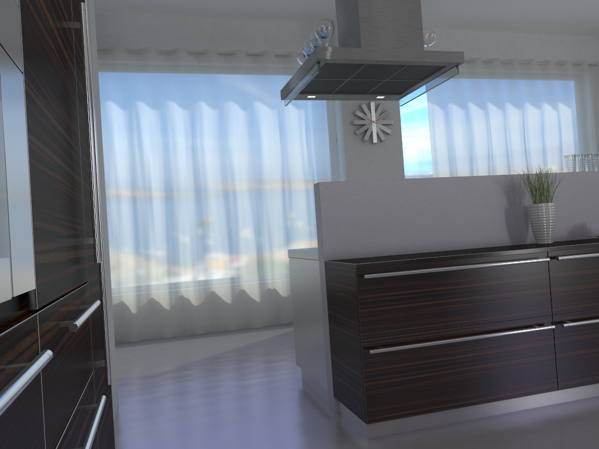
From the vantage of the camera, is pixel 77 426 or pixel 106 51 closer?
pixel 77 426

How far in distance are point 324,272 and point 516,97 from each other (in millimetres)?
5087

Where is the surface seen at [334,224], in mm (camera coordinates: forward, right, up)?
(2948, 198, -2)

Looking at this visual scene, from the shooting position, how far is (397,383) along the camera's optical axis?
251 cm

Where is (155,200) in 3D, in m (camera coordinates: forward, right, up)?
(5.54, -1.54, 0.26)

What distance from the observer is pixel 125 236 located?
545 centimetres

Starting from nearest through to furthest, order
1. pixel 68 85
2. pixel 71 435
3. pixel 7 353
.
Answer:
1. pixel 7 353
2. pixel 71 435
3. pixel 68 85

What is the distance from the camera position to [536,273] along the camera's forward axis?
9.00 ft

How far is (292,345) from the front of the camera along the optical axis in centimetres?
474

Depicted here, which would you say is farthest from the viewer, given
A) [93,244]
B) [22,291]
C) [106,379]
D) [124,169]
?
[124,169]

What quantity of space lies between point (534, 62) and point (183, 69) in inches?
180

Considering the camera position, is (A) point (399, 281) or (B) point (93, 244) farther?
(A) point (399, 281)

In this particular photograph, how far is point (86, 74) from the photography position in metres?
1.73

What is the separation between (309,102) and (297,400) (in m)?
3.85

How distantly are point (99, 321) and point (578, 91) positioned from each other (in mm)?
7220

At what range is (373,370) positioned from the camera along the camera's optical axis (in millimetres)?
2477

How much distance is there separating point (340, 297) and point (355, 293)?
0.70 feet

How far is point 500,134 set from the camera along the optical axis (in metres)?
6.71

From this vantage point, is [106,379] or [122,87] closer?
[106,379]

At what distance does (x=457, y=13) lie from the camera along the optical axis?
6164mm

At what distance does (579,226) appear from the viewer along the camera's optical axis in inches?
134

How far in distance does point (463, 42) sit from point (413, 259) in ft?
16.8

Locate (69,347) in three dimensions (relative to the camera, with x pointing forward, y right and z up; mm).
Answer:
(1321, -586, -314)
